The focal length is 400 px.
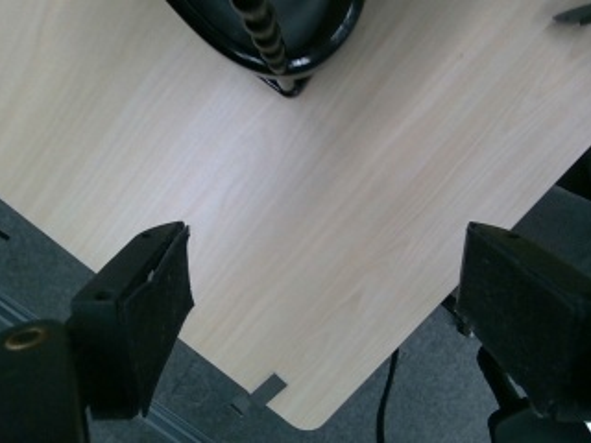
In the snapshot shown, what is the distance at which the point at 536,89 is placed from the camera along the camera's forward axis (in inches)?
14.93

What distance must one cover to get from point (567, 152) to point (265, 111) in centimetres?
29.3

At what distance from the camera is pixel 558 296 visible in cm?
6.9

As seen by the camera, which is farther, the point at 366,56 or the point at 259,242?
the point at 259,242

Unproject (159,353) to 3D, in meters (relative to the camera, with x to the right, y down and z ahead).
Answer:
(-0.028, 0.027, 0.081)

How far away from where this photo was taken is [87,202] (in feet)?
1.354

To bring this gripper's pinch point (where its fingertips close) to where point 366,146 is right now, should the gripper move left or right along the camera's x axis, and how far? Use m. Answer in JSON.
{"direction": "right", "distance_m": 0.062}

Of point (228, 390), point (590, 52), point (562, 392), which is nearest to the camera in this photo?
point (562, 392)

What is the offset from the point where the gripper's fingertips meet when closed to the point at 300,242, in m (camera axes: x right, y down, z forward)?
(-0.002, 0.014, 0.300)

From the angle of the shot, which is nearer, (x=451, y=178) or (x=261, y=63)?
(x=261, y=63)

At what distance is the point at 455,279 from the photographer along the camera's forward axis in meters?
0.415

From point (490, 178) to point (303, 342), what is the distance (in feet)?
0.833

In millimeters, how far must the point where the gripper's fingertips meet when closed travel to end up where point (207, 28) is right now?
210

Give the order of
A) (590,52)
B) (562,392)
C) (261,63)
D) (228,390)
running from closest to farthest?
(562,392) → (261,63) → (590,52) → (228,390)

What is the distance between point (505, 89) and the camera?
38.0cm

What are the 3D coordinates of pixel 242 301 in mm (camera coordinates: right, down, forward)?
(-57, 86, 428)

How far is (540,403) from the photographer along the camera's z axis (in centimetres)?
7.5

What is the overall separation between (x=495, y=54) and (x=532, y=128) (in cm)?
7.8

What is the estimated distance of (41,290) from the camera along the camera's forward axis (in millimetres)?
1110

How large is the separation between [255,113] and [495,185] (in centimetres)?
24.5

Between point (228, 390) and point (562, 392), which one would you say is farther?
point (228, 390)

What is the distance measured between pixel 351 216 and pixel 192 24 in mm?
229

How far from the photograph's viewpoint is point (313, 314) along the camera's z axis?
42.8cm

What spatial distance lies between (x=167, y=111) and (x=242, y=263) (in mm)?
171

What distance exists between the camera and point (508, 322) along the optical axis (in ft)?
0.272

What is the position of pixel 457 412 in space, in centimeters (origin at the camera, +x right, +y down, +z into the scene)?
(47.8, 56.7, 119.5)

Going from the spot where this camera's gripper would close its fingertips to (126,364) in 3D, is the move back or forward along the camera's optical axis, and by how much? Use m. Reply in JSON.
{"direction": "back", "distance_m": 0.046}
